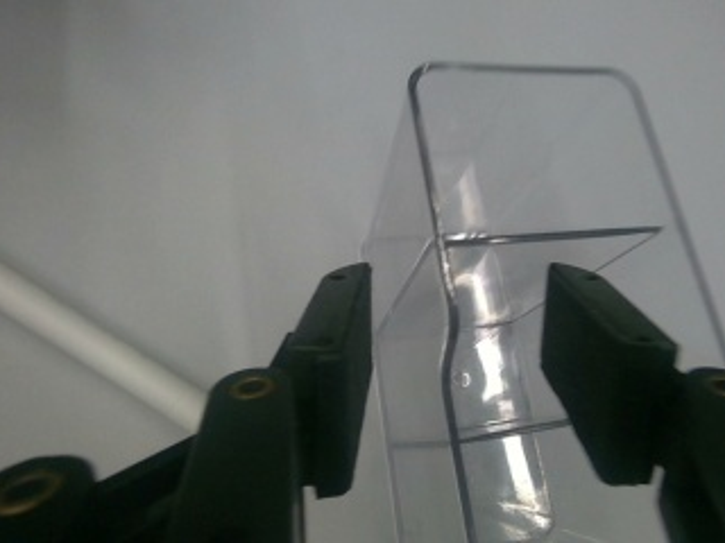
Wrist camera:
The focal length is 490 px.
The z-distance from the camera to the spot at <50, 297> is 6.6 inches.
From the viewpoint of this photo, the spot at <112, 376> is 6.3 inches away.
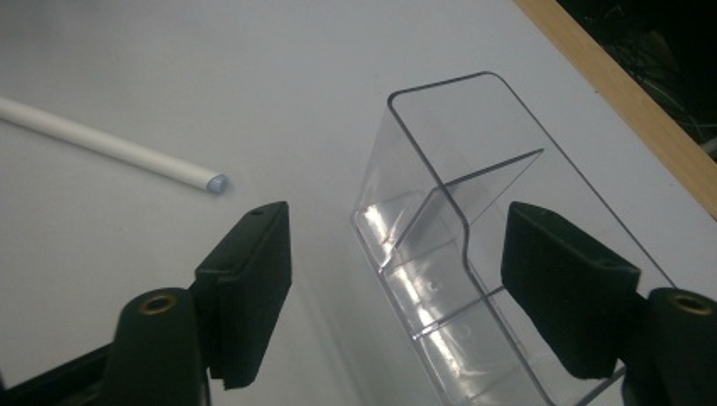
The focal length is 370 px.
The z-distance from the camera to the spot at <543, 359> is 8.4 inches.
From the viewpoint of this photo, the spot at <266, 276> is 3.0 inches away.
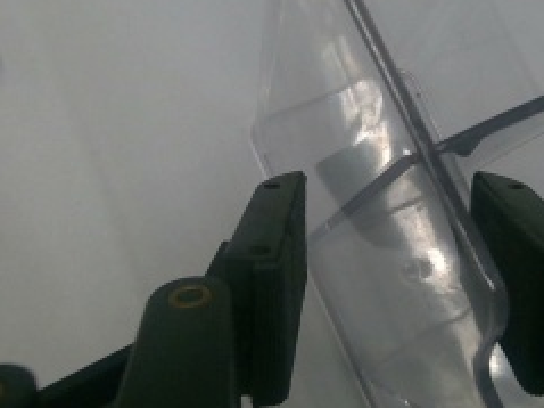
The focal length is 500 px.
The z-distance from the camera to the spot at <513, 92> is 6.8 inches.
From the viewpoint of this photo, the spot at <228, 7> is 6.5 inches away.
